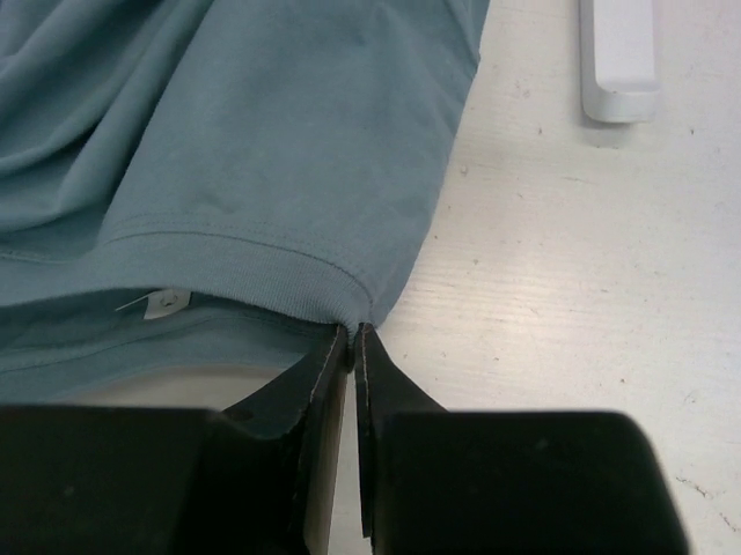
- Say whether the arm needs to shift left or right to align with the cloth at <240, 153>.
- Left
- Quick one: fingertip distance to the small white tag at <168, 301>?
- 9.5 cm
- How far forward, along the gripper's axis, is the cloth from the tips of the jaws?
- 7.1 cm
